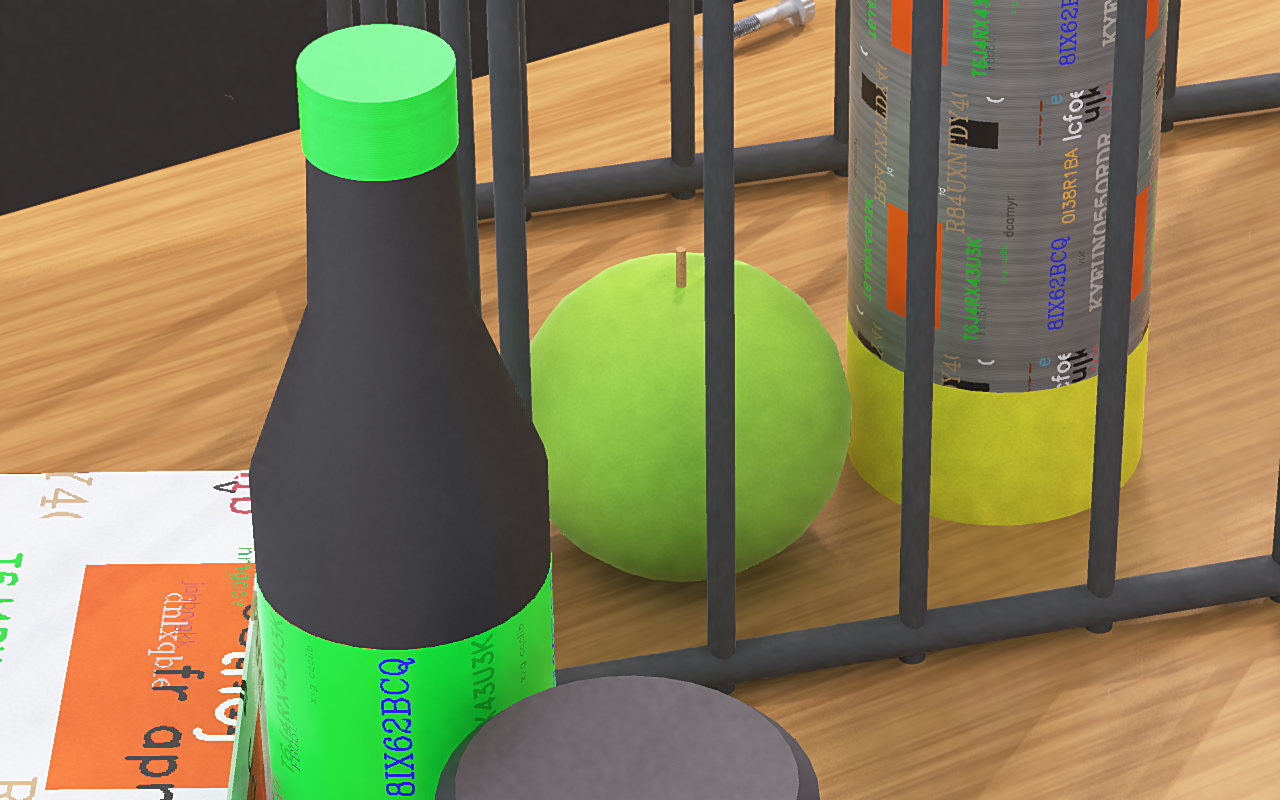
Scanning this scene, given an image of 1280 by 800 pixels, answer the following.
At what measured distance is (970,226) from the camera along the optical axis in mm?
1053

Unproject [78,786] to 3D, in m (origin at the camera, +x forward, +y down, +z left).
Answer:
(0.904, 0.079, 0.115)

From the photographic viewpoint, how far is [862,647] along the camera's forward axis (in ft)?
3.43

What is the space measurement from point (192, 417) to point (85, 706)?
228 mm

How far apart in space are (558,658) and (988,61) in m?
0.18

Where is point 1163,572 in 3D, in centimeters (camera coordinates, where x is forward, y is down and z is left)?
(106.4, 4.2, -12.6)

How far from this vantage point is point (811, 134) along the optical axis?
1262 mm

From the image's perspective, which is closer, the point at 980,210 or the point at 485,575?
the point at 485,575

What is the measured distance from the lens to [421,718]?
0.88 meters

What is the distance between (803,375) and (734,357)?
0.06m

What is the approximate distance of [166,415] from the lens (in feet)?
3.76

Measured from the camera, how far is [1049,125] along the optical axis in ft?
3.40

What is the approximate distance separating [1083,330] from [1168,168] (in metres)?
0.18

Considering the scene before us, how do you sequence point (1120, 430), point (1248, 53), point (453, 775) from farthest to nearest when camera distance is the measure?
1. point (1248, 53)
2. point (1120, 430)
3. point (453, 775)

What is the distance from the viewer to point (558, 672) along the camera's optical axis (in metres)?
1.03

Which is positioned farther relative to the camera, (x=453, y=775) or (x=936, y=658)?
(x=936, y=658)

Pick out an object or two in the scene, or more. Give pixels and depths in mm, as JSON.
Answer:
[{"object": "bolt", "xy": [772, 16], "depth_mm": 1305}]

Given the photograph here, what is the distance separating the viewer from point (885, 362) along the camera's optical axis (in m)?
1.09
